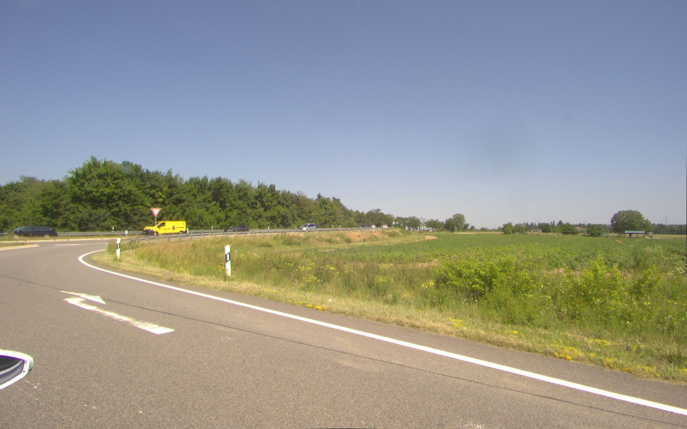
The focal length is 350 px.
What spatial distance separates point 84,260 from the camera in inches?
626

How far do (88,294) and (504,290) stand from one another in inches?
362

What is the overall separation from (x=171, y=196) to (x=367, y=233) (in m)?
40.3

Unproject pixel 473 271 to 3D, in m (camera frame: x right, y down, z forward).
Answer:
(3.76, 1.40, 10.18)

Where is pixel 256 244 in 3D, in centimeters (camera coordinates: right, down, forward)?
(-1069, 273, 4300)

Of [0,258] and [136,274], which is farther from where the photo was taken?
[0,258]

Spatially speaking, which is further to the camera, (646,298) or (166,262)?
(166,262)

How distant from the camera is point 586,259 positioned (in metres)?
19.8

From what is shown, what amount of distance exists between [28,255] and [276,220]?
56.9 m

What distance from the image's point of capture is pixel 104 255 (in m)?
19.0

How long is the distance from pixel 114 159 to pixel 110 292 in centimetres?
5211

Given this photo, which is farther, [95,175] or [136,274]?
[95,175]

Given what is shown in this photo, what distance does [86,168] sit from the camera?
46601 millimetres

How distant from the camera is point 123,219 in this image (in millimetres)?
48721

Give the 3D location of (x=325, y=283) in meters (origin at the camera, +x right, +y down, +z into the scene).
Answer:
(-0.57, 1.84, 10.73)

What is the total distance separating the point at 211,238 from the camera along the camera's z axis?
36231 mm

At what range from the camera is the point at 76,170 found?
46.4 metres

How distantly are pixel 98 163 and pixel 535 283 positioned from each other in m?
55.6

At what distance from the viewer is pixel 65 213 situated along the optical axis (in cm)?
4573

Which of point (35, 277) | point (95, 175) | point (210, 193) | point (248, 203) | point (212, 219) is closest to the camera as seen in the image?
point (35, 277)

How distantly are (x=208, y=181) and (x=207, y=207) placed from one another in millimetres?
4878

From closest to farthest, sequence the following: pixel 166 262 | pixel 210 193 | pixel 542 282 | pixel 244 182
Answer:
pixel 542 282 → pixel 166 262 → pixel 210 193 → pixel 244 182

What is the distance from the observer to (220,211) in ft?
222
